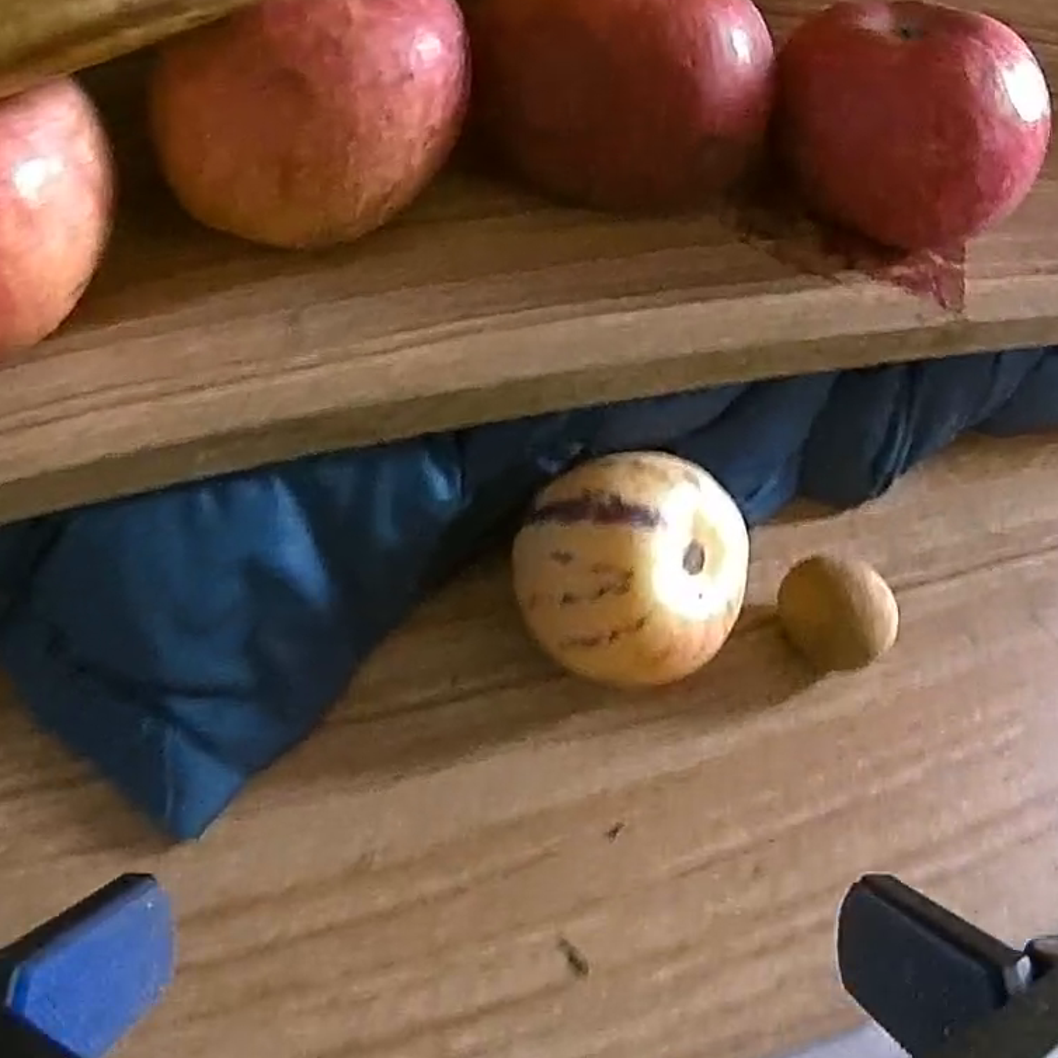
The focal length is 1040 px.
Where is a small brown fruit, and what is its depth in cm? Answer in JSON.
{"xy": [838, 611], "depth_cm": 22.3}
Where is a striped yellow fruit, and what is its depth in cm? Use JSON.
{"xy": [627, 568], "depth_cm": 19.7}
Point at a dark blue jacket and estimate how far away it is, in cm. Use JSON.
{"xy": [218, 615], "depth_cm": 20.0}
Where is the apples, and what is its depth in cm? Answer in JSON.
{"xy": [618, 68], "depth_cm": 18.3}
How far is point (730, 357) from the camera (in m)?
0.202
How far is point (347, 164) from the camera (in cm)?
17.5
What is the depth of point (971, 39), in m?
0.182
